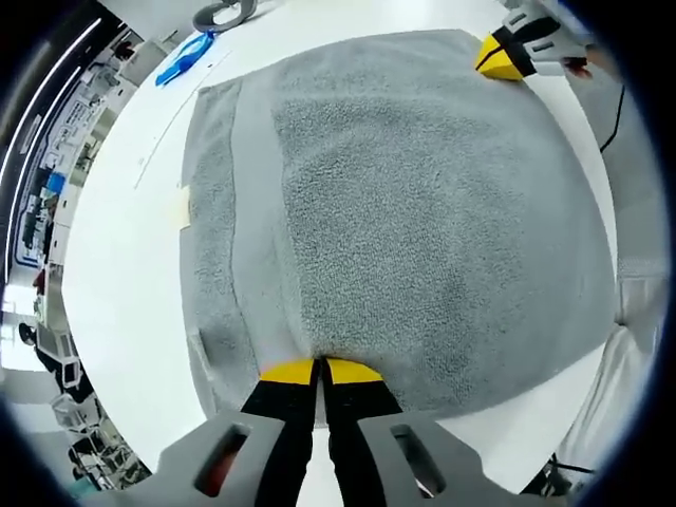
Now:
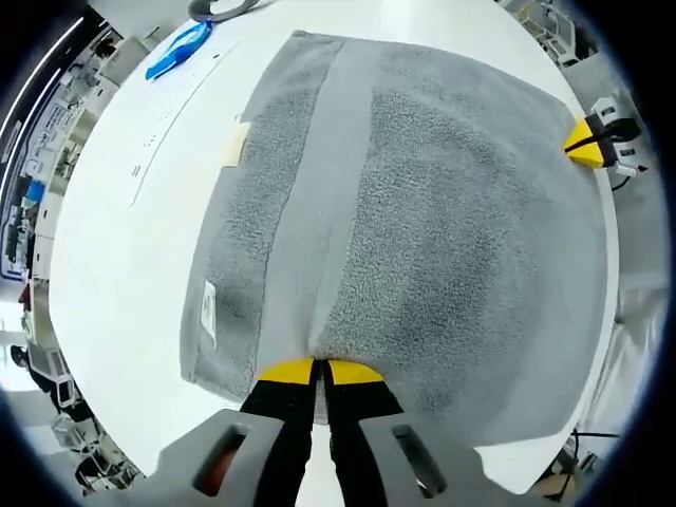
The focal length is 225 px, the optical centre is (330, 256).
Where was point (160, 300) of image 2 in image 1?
[143, 256]
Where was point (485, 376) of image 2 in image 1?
[393, 345]
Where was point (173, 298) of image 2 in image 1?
[151, 253]
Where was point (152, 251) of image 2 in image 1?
[143, 220]
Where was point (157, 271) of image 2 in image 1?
[144, 235]
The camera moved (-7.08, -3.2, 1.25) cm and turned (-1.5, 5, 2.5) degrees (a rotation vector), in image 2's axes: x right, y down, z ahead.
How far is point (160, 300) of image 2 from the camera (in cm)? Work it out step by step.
Match in image 1: (143, 256)
Lens distortion: too large to triangulate
Depth by eye ≈ 14.6 cm
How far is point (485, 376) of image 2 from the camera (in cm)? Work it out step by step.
Match in image 1: (393, 345)
Lens distortion: too large to triangulate
Depth by eye ≈ 9.9 cm
